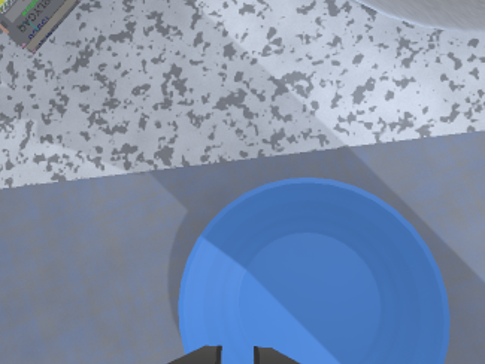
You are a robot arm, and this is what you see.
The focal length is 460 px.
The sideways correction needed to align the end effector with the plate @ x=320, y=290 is 47 millimetres to the right.
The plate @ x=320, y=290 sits 269 millimetres from the camera.
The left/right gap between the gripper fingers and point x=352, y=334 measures 65 millimetres to the right.
